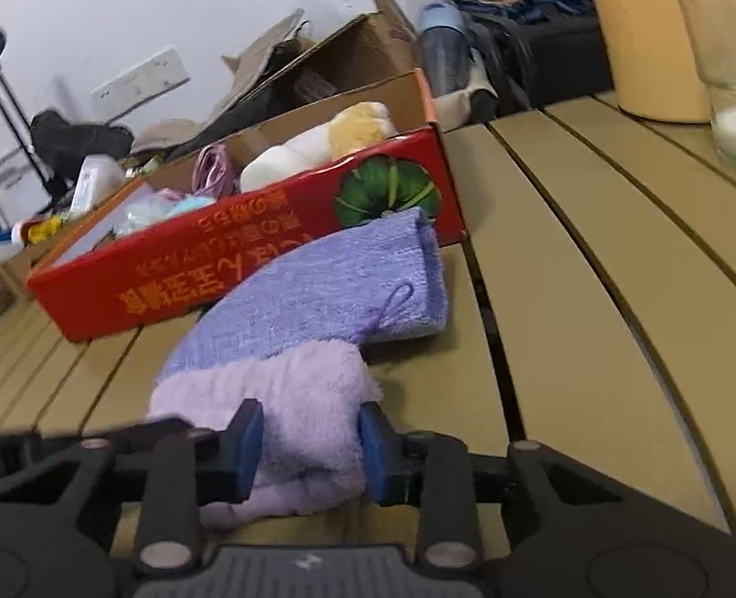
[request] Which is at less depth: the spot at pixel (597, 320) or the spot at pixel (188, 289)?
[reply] the spot at pixel (597, 320)
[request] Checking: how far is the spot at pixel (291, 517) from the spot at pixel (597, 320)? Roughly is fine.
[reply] roughly 14 cm
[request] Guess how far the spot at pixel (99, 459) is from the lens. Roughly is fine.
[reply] roughly 8 cm
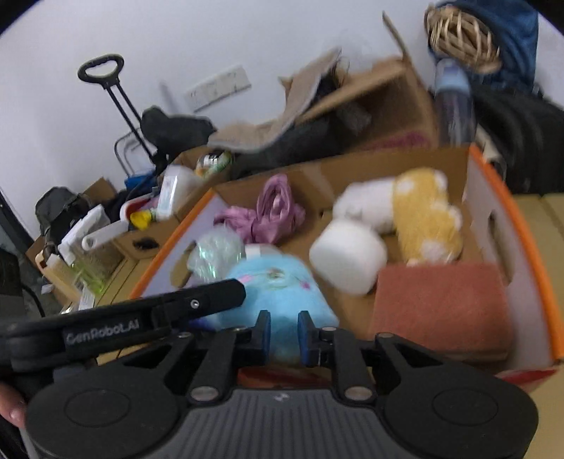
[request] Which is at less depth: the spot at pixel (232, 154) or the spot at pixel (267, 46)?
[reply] the spot at pixel (232, 154)
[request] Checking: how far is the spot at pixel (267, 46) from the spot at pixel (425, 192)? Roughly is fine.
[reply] roughly 74 cm
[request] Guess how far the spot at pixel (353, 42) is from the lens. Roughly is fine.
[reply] roughly 51 cm
